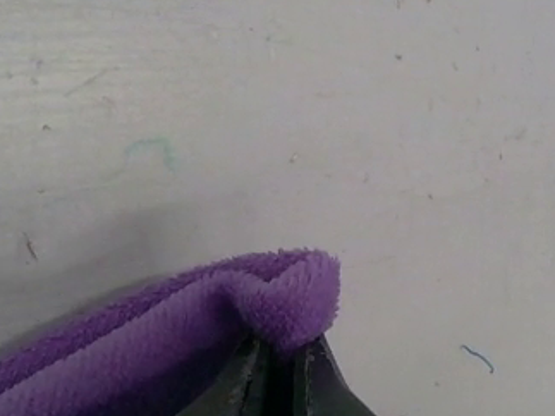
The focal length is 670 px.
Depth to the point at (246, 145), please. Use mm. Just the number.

185

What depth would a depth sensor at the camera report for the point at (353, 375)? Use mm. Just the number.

208

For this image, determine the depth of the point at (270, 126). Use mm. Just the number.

190

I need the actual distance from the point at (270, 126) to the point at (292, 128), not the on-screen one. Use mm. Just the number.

8

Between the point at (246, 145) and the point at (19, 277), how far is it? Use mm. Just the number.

68

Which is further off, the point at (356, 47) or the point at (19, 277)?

point at (356, 47)

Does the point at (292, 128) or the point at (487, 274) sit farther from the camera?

point at (487, 274)

